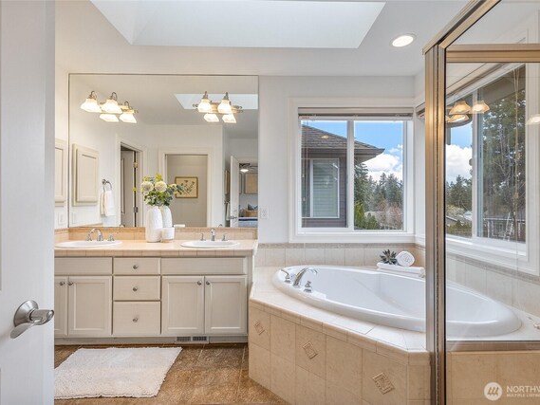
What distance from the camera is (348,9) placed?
83.5 inches

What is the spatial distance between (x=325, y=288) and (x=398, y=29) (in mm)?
2057

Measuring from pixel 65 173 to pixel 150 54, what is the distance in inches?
53.8

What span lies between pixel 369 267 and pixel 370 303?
0.34 meters

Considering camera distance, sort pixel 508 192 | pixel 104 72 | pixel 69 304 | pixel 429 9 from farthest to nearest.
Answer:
pixel 104 72 > pixel 69 304 > pixel 429 9 > pixel 508 192

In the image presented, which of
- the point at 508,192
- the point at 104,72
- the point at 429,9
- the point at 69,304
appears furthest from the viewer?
the point at 104,72

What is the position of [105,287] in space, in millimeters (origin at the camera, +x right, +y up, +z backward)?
(-1291, -672, -2351)

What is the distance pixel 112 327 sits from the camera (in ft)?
7.73

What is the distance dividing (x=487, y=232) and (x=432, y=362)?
0.81m

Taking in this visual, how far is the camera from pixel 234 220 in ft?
9.66

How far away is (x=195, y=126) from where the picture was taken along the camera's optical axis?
9.59 feet

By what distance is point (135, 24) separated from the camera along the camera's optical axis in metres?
2.17

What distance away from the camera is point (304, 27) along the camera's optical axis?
225 cm

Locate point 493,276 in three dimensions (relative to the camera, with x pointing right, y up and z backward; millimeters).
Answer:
(1250, -413, -1685)

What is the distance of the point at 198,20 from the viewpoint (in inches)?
85.9

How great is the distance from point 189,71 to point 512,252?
108 inches

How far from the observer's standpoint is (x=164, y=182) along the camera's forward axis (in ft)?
9.39

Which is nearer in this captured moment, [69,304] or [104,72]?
[69,304]

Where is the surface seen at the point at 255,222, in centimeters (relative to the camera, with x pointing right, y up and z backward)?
(-14, -19, -293)

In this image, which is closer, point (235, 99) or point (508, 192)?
point (508, 192)

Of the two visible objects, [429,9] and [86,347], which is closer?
[429,9]

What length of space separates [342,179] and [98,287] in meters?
2.36

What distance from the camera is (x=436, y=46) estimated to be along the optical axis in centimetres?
140
